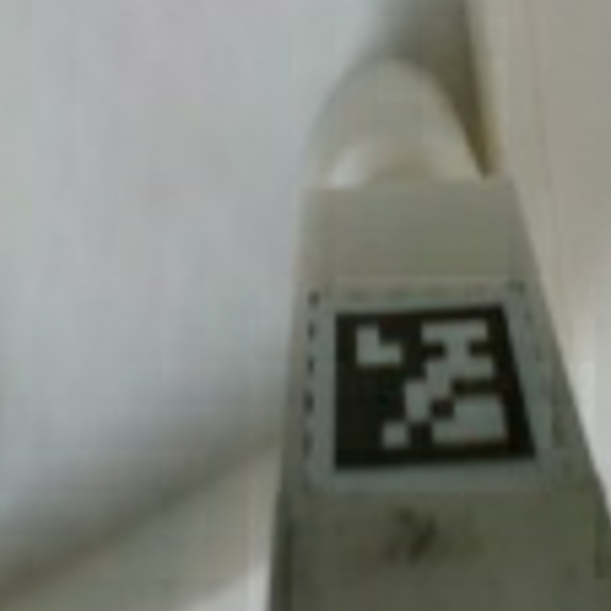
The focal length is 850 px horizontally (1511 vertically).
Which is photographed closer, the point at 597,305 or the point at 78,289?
the point at 597,305

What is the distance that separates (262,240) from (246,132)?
12 millimetres

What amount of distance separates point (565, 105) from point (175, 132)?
0.07 meters

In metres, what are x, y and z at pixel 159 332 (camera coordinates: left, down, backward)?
(0.028, 0.003, -0.166)

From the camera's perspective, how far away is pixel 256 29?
0.508ft

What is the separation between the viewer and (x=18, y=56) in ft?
0.51

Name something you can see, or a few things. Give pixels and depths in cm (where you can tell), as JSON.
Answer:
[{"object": "leg", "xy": [429, 429]}, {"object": "rounded corner socket", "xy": [397, 132], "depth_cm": 13.3}]

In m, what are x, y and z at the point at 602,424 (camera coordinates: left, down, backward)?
(-0.051, 0.012, -0.143)

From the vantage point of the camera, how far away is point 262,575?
149 mm

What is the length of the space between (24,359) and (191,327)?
1.23 inches

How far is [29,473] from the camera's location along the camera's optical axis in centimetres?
17.2

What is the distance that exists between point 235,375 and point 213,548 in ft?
0.07

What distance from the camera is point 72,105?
15.7 cm

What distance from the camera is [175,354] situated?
16.7cm

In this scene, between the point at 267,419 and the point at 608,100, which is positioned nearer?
the point at 608,100

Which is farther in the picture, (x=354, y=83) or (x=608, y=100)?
(x=354, y=83)

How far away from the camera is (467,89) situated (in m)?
0.16

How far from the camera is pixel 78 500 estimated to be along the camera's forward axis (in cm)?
17.3
